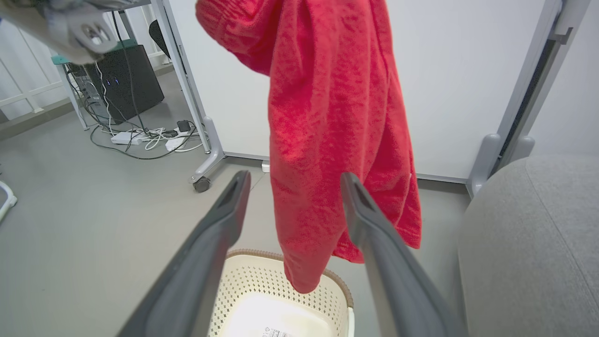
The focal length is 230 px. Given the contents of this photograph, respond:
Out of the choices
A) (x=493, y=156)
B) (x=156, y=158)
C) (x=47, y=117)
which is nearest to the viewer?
(x=493, y=156)

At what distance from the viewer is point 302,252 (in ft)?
0.528

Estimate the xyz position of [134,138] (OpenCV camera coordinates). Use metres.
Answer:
(-0.984, -0.167, 1.348)

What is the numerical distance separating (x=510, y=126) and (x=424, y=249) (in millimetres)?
393

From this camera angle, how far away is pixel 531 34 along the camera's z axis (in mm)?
455

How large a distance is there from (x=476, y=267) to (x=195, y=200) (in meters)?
0.845

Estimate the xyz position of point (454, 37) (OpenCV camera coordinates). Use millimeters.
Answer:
(358, -296, 507)

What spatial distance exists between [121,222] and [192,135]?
0.620 m

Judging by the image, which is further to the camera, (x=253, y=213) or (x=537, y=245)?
(x=253, y=213)

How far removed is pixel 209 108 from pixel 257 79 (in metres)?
0.258

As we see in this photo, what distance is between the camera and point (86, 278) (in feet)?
2.054

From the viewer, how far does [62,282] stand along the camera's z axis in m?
0.619

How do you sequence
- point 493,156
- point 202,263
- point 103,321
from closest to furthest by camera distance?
point 202,263 < point 103,321 < point 493,156

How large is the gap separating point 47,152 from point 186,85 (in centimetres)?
118.4

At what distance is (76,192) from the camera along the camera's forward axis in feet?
3.207

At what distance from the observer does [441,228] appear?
65.3cm

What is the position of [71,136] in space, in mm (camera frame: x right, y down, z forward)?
(-1568, -202, 1511)

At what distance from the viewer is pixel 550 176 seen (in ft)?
1.019

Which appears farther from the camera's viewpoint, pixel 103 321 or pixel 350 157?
pixel 103 321

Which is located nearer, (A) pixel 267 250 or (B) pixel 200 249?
(B) pixel 200 249

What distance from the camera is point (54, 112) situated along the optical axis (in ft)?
6.223

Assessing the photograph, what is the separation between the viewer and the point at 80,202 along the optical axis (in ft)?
3.002

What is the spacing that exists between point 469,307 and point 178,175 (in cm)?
105.9
